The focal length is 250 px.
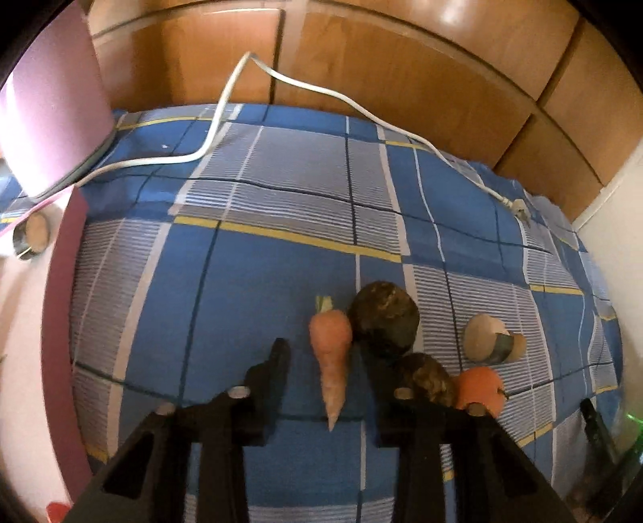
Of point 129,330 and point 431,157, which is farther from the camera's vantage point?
point 431,157

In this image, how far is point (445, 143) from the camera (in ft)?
1.00

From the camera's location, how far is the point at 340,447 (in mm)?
106

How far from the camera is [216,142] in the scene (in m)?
0.20

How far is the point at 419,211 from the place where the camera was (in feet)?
0.68

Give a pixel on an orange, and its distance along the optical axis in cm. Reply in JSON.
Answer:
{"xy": [480, 388], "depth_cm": 10.7}

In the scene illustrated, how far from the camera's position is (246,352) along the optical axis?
4.73 inches

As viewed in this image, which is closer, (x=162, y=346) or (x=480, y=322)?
(x=162, y=346)

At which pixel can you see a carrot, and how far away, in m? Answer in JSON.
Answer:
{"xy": [330, 358], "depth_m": 0.112}

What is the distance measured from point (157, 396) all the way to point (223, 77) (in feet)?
1.15

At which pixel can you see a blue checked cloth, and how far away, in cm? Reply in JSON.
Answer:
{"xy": [281, 274], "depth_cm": 14.7}

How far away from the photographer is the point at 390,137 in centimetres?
24.7

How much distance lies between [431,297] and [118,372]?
0.673 feet

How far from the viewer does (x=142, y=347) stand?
10.4cm

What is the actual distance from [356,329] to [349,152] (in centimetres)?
18.6

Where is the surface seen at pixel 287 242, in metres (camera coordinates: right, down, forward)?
(-0.021, -0.024, 0.158)

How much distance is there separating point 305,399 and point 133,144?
0.29 metres

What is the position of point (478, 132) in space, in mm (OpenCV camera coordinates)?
(247, -232, 274)

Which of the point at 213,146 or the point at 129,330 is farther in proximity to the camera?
the point at 213,146

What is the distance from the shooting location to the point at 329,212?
180mm
